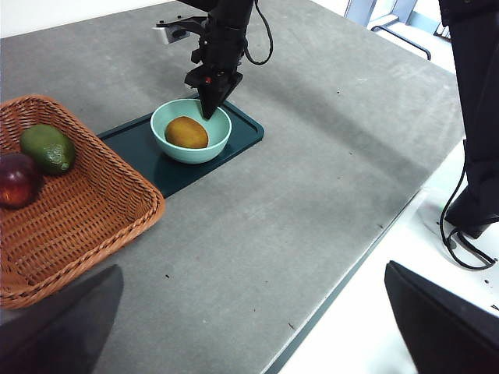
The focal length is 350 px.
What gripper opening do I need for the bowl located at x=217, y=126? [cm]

roughly 11.9cm

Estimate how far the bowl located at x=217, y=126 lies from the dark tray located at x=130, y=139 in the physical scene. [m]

Approximately 0.140m.

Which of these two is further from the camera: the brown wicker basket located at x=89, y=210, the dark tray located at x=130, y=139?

The dark tray, I'd say.

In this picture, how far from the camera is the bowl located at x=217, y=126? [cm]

Close to 57.9cm.

